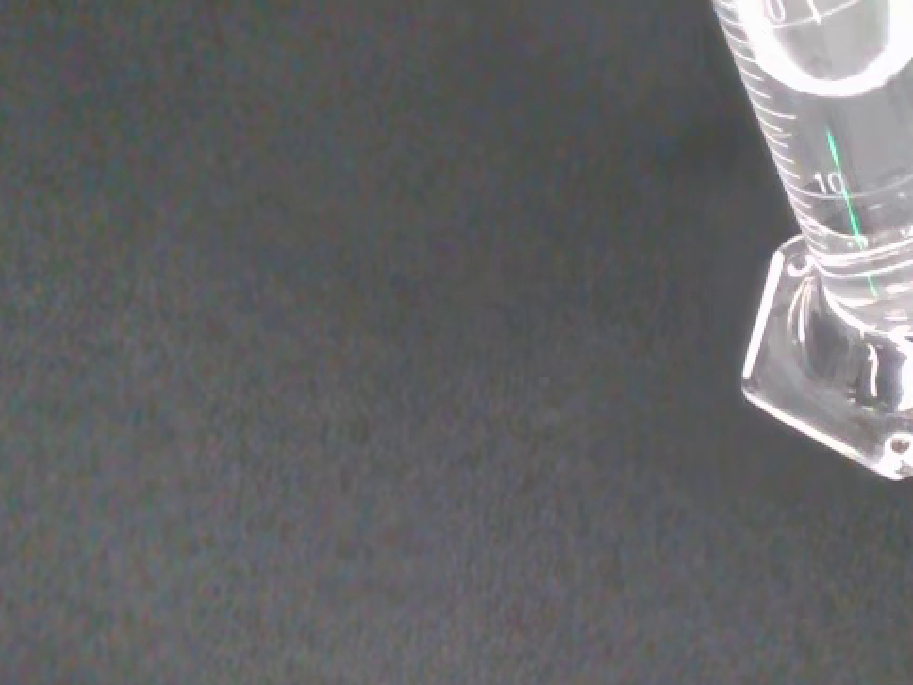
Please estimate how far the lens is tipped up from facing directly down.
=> 10°
